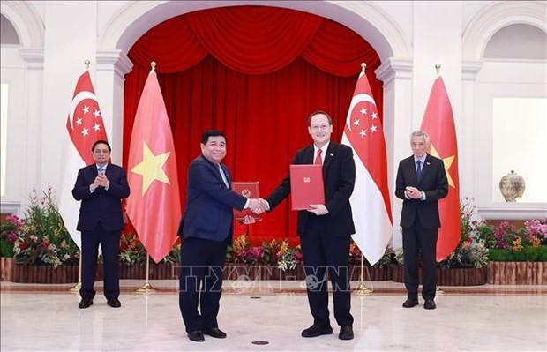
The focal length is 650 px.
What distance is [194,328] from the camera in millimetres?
4117

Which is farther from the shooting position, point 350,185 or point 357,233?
point 357,233

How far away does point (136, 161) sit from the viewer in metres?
6.33

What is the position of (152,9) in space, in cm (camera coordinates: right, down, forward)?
(-138, -190, 746)

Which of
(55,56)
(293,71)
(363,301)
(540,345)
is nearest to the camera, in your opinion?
(540,345)

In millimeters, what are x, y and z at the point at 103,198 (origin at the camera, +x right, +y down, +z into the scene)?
(-1356, 176, 5223)

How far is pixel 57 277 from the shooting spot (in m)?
6.69

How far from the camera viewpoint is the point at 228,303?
5586 millimetres

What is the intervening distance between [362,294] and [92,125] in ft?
10.1

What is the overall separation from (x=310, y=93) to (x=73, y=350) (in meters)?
6.16

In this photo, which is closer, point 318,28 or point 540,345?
point 540,345

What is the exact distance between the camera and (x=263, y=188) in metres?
9.33

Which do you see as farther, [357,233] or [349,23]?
[349,23]

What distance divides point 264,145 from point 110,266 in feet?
14.3

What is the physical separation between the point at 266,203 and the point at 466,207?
4200 millimetres

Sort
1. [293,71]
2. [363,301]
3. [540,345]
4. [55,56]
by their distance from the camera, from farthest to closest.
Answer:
1. [293,71]
2. [55,56]
3. [363,301]
4. [540,345]

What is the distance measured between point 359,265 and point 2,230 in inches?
150

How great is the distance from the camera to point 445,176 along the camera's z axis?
18.1 feet

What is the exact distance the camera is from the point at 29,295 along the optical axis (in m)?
5.91

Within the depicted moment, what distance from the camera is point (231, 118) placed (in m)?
9.30

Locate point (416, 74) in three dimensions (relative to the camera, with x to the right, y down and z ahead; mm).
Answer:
(1665, -1178, 7594)

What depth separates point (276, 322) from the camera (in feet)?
15.6

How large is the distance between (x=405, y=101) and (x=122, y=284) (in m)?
3.80
